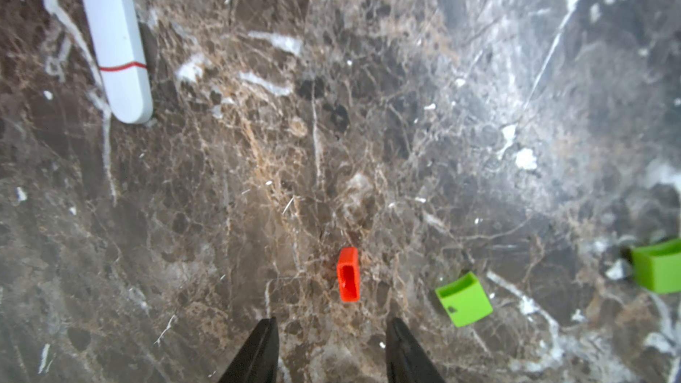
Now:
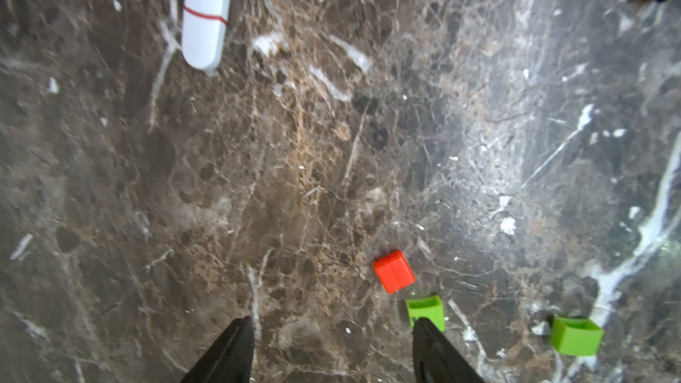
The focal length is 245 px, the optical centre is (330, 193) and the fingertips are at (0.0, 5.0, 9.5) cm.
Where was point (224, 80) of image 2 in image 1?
[164, 124]
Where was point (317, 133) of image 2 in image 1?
[272, 139]
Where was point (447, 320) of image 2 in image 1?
[493, 296]
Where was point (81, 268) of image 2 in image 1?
[100, 362]
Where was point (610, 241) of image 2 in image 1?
[671, 129]
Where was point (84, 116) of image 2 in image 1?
[55, 212]
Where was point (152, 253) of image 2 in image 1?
[157, 325]
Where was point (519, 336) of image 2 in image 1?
[593, 288]
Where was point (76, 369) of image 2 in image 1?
out of view
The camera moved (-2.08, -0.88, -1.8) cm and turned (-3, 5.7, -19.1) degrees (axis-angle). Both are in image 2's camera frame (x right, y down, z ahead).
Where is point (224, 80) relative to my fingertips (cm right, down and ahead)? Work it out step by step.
In image 1: (164, 124)
Lens distortion: small
Without the rotation = (164, 124) rotated by (3, -5.7, 19.1) degrees = (160, 44)
Parallax in x = 160 - 224 = -64 px
Pixels from centre = 160 - 330 = -170 px
Depth = (focal length * move right - pixels from centre * move ahead) / parallax = (245 * (-2.08) - (-170) * (-1.8)) / (-64) = (-509.6 - 306) / (-64) = -815.6 / (-64) = 12.7 cm
Right of the camera: about -5.5 cm
Down from the camera: about -5.5 cm
From the fingertips = (right, down, depth) - fingertips = (-5.5, -5.5, 12.7) - (0.0, 5.0, 9.5) = (-5.5, -10.5, 3.2) cm
Would closing now pinch that exact spot? no
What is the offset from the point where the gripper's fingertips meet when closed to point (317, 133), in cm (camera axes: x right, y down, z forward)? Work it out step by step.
In image 1: (272, 139)
Lens distortion: small
Without the rotation = (272, 139) rotated by (3, -5.7, 19.1) degrees = (269, 103)
Parallax in x = 269 - 317 = -48 px
Pixels from centre = 269 - 330 = -61 px
Depth = (focal length * move right - pixels from centre * move ahead) / parallax = (245 * (-2.08) - (-61) * (-1.8)) / (-48) = (-509.6 - 109.8) / (-48) = -619.4 / (-48) = 12.9 cm
Right of the camera: about -0.7 cm
Down from the camera: about -3.0 cm
From the fingertips = (right, down, depth) - fingertips = (-0.7, -3.0, 12.9) - (0.0, 5.0, 9.5) = (-0.7, -8.0, 3.4) cm
Would closing now pinch that exact spot? no
